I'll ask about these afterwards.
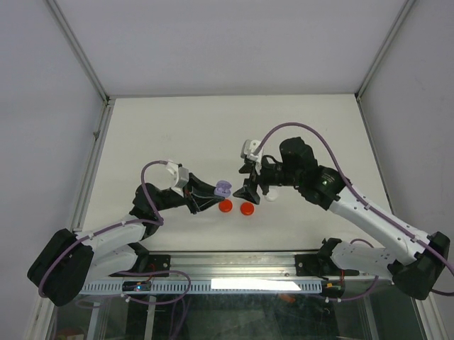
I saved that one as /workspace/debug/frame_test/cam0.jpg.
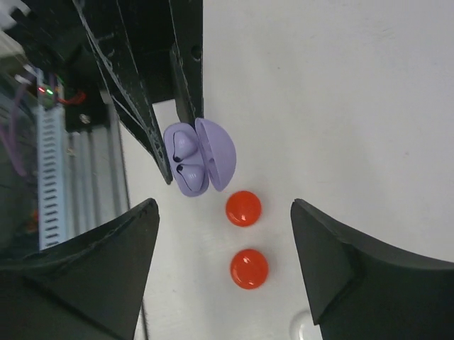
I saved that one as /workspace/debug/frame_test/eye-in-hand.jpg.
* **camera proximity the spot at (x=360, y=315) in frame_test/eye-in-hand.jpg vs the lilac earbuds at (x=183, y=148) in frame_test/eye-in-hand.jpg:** the spot at (x=360, y=315) in frame_test/eye-in-hand.jpg
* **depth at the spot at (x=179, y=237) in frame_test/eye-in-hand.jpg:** 0.376 metres
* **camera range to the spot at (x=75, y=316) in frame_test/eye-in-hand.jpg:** 0.068 metres
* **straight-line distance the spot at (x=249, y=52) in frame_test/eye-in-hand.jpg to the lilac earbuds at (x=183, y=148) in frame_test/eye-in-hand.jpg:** 0.363 metres
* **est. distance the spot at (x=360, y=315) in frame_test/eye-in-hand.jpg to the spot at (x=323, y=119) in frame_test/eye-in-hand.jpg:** 0.389 metres
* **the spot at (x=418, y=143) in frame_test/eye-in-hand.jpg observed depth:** 0.409 metres
